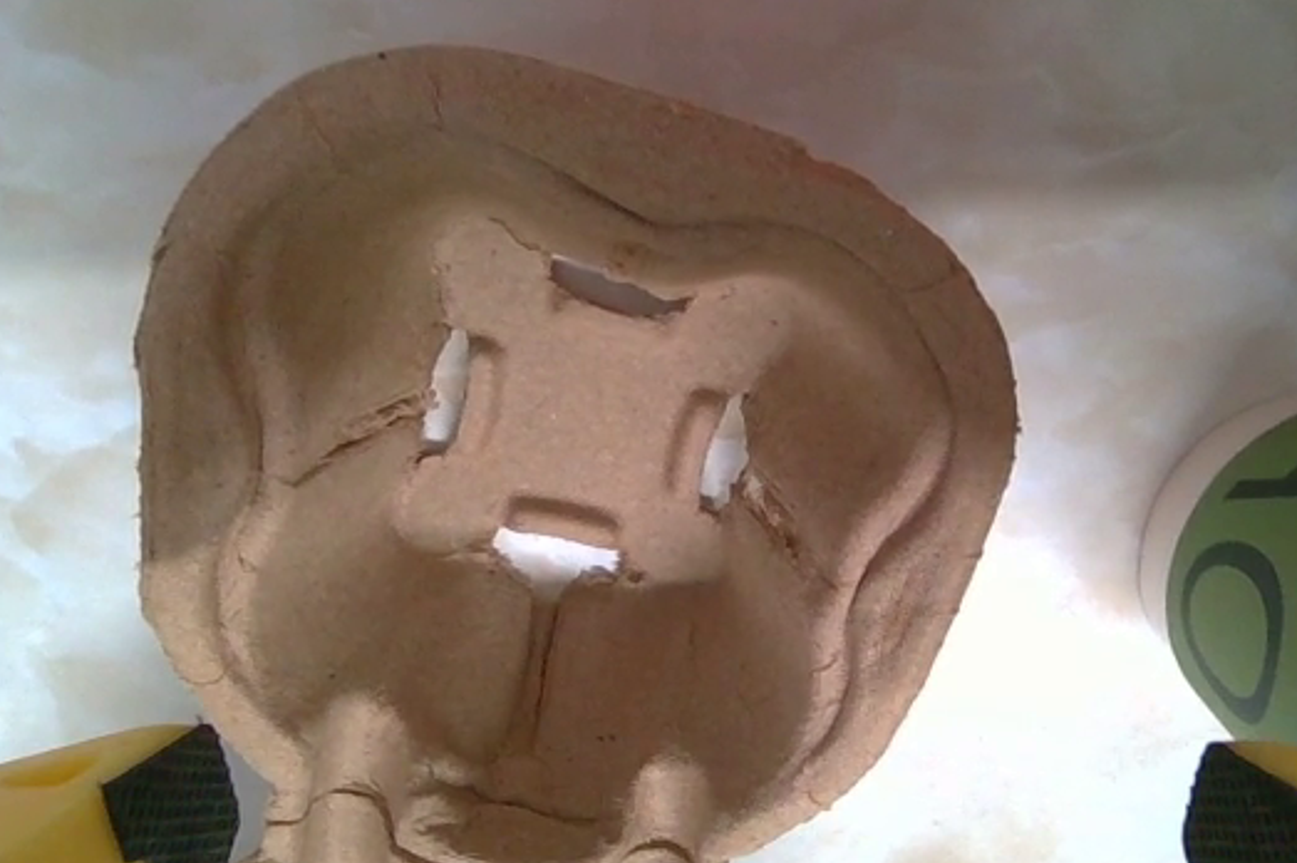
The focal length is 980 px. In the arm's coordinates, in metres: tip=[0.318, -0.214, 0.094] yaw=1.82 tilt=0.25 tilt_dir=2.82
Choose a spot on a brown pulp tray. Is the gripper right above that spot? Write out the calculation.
Brown pulp tray: at (571, 469)
Spot straight below the gripper: (648, 516)
Error right in the picture ≈ -0.012 m
Error up in the picture ≈ 0.009 m
Picture right, in the arm's axes = (cos(yaw), sin(yaw)) = (cos(1.82), sin(1.82)) = (-0.247, 0.969)
Picture up, in the arm's axes = (-sin(yaw), cos(yaw)) = (-0.969, -0.247)
Move = error right × picture right + error up × picture up = -0.012 × (-0.247, 0.969) + 0.009 × (-0.969, -0.247) = (-0.006, -0.014) m
New position = tip + move = (0.318, -0.214) + (-0.006, -0.014) = (0.312, -0.228) m
Distance to move = √((-0.006)² + (-0.014)²) = 0.015 m
Lined up (within 0.02 m)? 0.015 < 0.02, so yes
